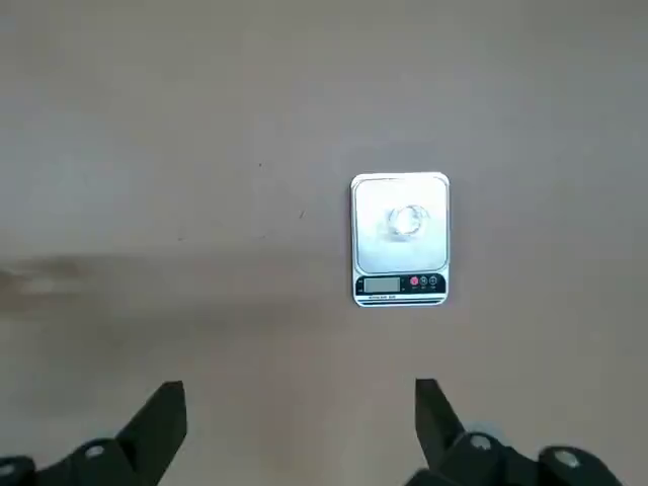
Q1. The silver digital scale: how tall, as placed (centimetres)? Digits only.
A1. 3.2

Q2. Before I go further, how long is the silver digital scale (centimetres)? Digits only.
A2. 20.1

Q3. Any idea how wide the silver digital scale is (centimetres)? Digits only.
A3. 14.3

